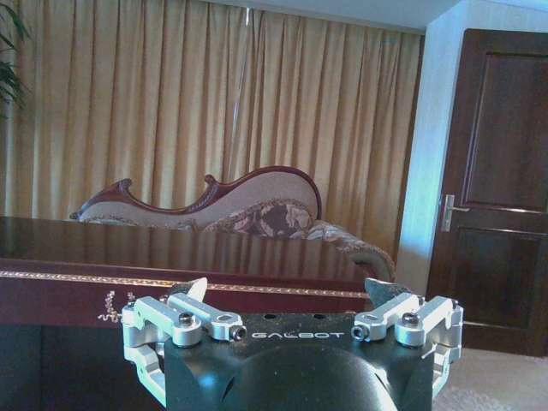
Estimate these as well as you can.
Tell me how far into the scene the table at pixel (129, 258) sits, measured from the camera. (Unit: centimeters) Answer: 80.4 cm or so.
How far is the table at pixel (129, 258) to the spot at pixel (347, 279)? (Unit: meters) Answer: Close to 0.526 m.
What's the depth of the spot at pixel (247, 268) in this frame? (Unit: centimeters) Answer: Somewhere near 81.7 cm.
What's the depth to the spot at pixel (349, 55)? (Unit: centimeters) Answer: Roughly 287.9 cm.
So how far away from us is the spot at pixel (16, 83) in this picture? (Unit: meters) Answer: Roughly 2.216 m from the viewpoint.
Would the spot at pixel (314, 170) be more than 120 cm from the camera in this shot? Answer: yes
